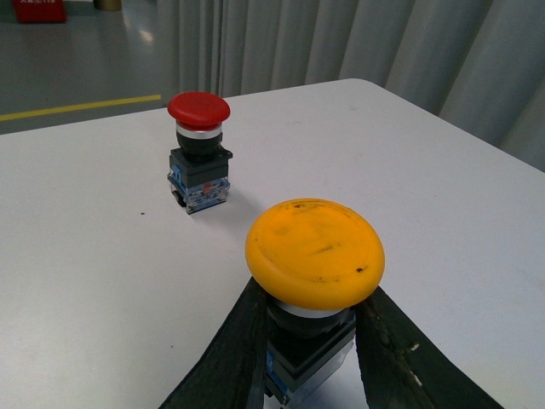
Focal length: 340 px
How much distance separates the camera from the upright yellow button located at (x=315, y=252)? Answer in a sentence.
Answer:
The upright yellow button located at (x=315, y=252) has a depth from the camera of 3.3 inches.
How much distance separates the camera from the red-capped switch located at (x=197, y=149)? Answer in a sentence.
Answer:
The red-capped switch located at (x=197, y=149) has a depth from the camera of 8.8 inches.
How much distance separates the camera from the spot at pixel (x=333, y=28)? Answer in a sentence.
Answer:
The spot at pixel (x=333, y=28) has a depth from the camera of 33.5 inches.
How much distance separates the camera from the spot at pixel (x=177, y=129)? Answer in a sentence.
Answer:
The spot at pixel (x=177, y=129) has a depth from the camera of 8.6 inches.
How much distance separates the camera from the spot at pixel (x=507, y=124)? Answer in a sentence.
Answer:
The spot at pixel (x=507, y=124) has a depth from the camera of 25.0 inches.
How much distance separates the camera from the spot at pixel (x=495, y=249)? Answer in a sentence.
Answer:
The spot at pixel (x=495, y=249) has a depth from the camera of 11.1 inches.
